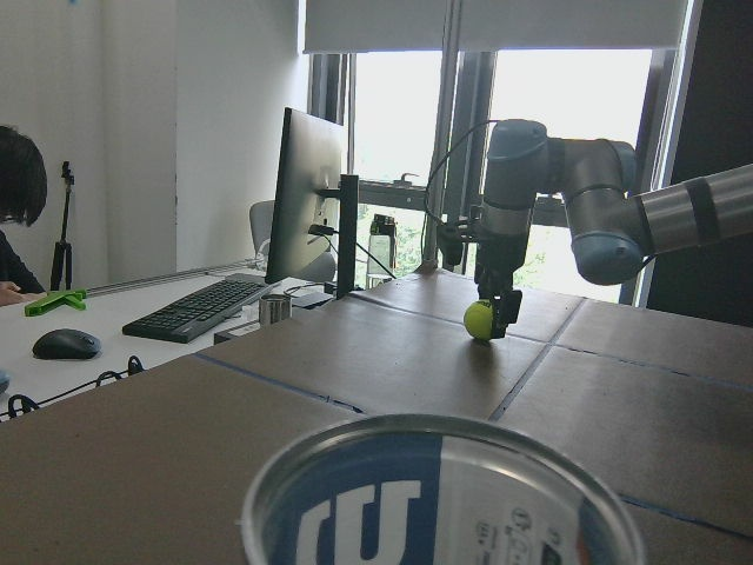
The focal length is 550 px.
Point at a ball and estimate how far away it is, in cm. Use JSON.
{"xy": [477, 320], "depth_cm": 86.9}
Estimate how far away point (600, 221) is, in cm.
67.9
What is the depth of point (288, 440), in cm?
54.5
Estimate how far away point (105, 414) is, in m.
0.565
